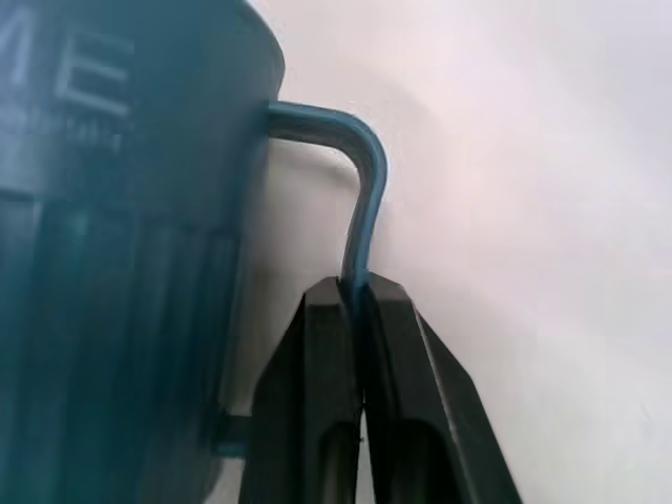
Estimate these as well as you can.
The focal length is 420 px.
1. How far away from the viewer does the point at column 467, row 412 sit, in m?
0.060
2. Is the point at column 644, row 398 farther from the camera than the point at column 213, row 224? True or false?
True.
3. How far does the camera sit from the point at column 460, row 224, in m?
0.117
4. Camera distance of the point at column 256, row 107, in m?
0.080
